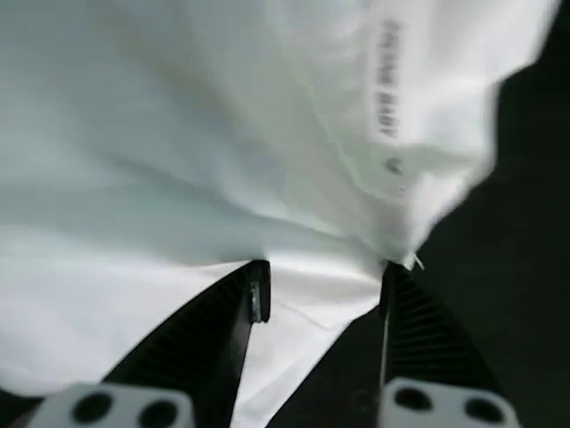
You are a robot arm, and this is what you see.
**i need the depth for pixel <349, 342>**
0.163 m

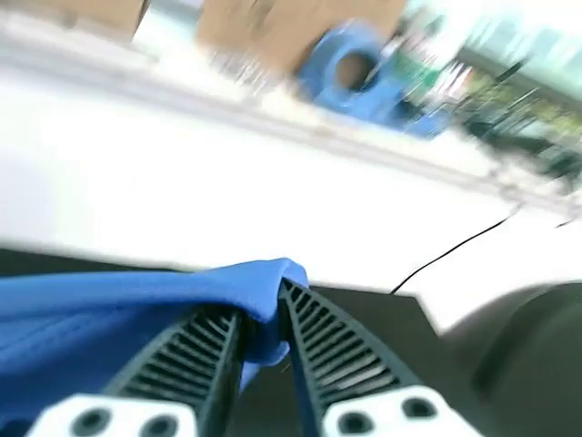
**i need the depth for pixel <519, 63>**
0.665 m

